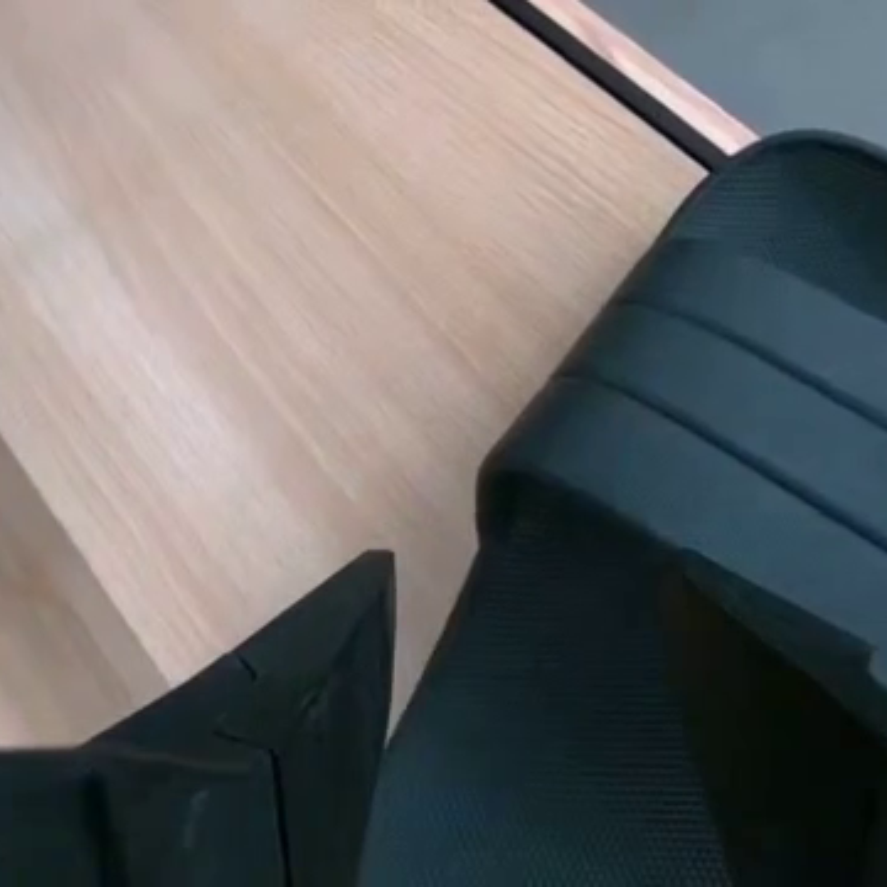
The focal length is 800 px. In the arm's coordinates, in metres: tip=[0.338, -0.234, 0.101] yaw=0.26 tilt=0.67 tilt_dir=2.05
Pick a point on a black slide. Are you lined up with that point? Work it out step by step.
Black slide: pixel (740, 494)
Where the gripper would land if lowered straight down: (559, 610)
Error right in the picture: about 0.035 m
Error up in the picture: about 0.021 m
Picture right, in the arm's axes = (cos(yaw), sin(yaw)) = (cos(0.26), sin(0.26)) = (0.966, 0.257)
Picture up, in the arm's axes = (-sin(yaw), cos(yaw)) = (-0.257, 0.966)
Move = error right * picture right + error up * picture up = 0.035 * (0.966, 0.257) + 0.021 * (-0.257, 0.966) = (0.028, 0.029) m
Target = tip + move = (0.338, -0.234) + (0.028, 0.029) = (0.366, -0.205) m
Distance to move = sqrt(0.028^2 + 0.029^2) = 0.040 m
Lined up (within 0.02 m)? 0.040 >= 0.02, so no
